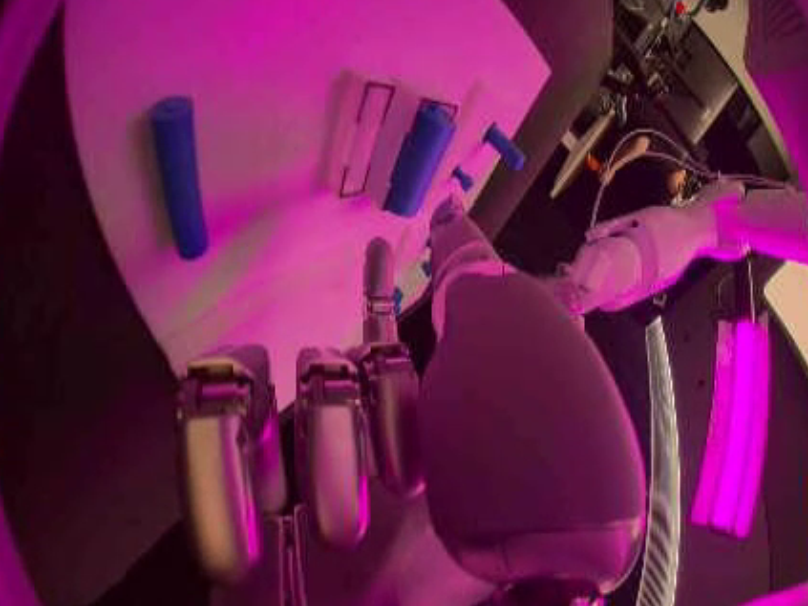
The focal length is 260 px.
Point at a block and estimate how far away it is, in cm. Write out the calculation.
Pixel: (425, 155)
Edge pixels: (394, 213), (443, 104)
Span in the image = sqrt((443 - 394)**2 + (213 - 104)**2) = 120 px
Physical span ~ 6.5 cm
Distance from the camera = focal length * physical span / span in the image = 260 * 6.5 / 120 = 14.1 cm
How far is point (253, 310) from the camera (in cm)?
15.1
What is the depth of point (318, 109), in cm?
9.9
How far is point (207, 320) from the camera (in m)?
0.119
